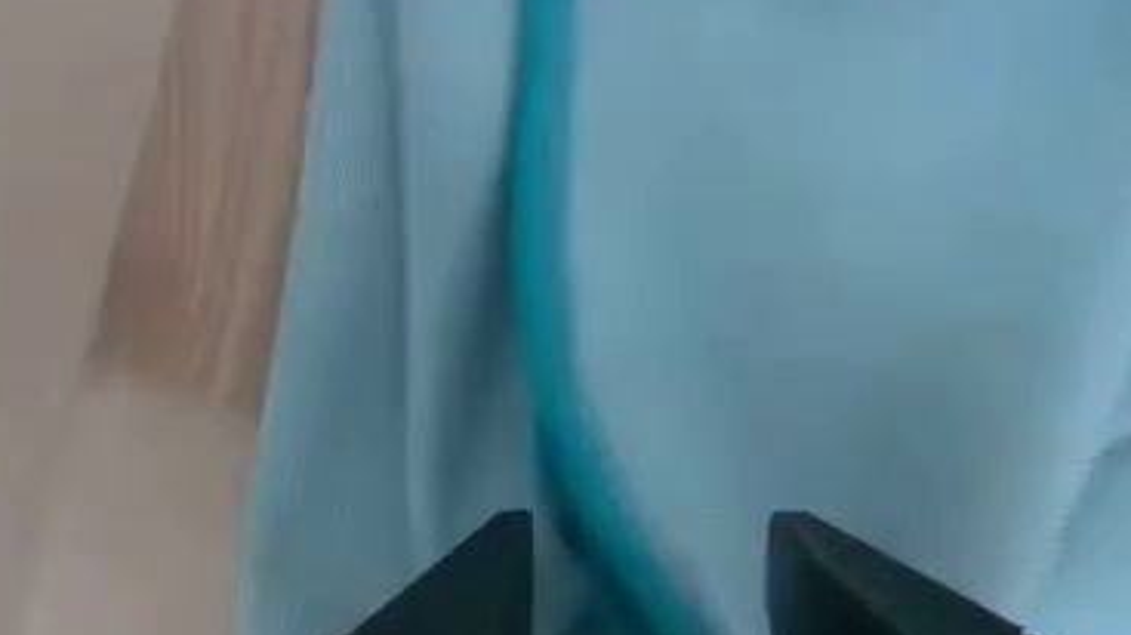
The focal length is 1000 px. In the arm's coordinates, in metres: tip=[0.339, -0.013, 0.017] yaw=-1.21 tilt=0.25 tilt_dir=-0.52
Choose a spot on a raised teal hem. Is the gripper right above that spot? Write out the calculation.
Raised teal hem: at (599, 510)
Going straight down, the gripper lands at: (618, 507)
Error right in the picture ≈ -0.002 m
Error up in the picture ≈ 0.000 m
Picture right, in the arm's axes = (cos(yaw), sin(yaw)) = (cos(-1.21), sin(-1.21)) = (0.353, -0.936)
Picture up, in the arm's axes = (-sin(yaw), cos(yaw)) = (0.936, 0.353)
Move = error right × picture right + error up × picture up = -0.002 × (0.353, -0.936) + 0.000 × (0.936, 0.353) = (-0.001, 0.002) m
New position = tip + move = (0.339, -0.013) + (-0.001, 0.002) = (0.338, -0.011) m
Length of the move = √((-0.001)² + 0.002²) = 0.002 m
Lined up (within 0.02 m)? 0.002 < 0.02, so yes
